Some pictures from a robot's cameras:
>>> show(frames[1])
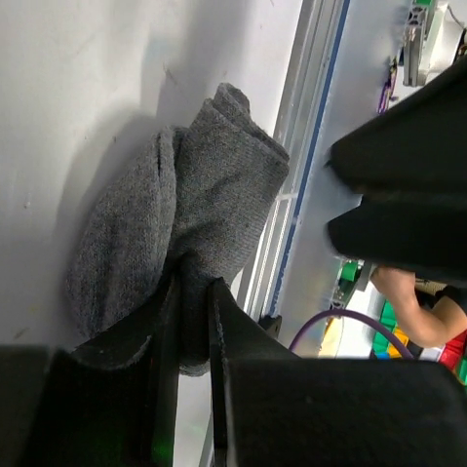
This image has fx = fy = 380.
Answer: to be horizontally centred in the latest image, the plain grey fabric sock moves right.
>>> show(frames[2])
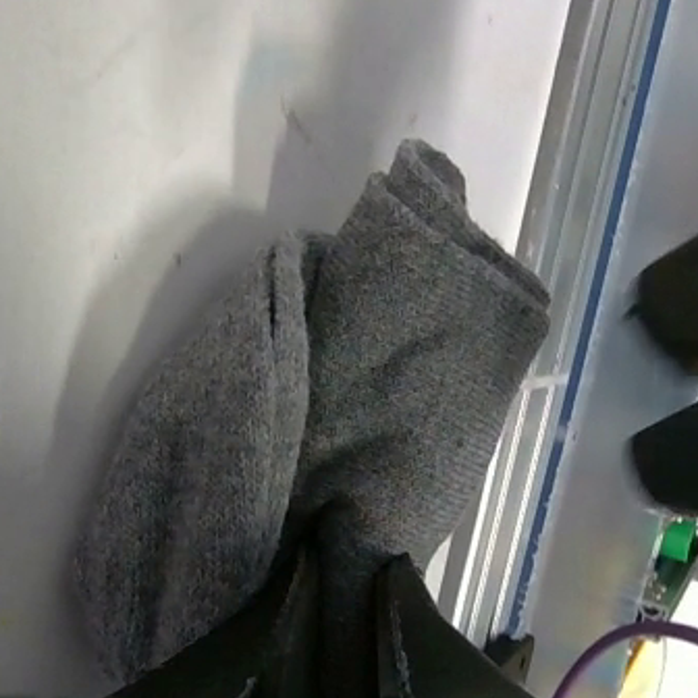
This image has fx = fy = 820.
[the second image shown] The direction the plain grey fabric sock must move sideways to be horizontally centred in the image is right.
